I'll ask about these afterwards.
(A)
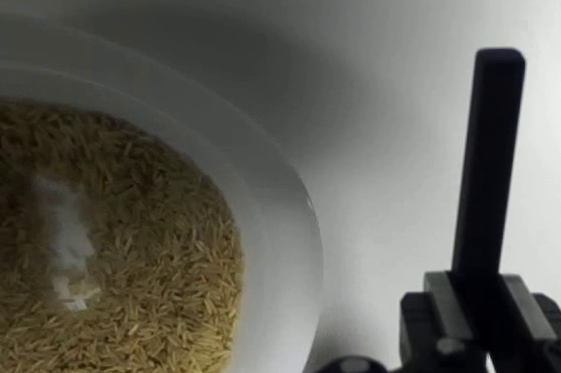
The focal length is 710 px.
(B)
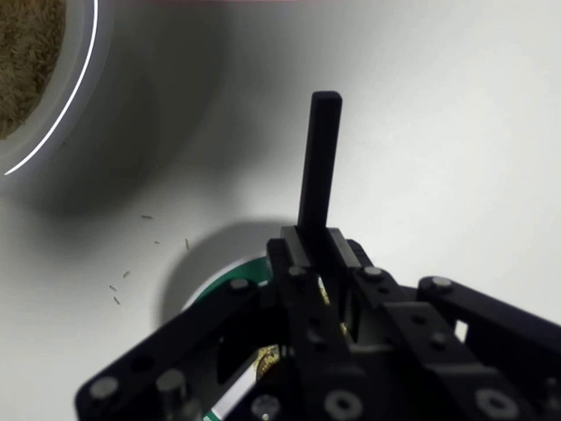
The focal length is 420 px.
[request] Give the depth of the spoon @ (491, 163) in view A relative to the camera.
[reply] about 0.158 m
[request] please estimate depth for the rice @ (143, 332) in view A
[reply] about 0.309 m
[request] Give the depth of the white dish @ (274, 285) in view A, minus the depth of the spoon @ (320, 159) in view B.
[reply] 0.143 m
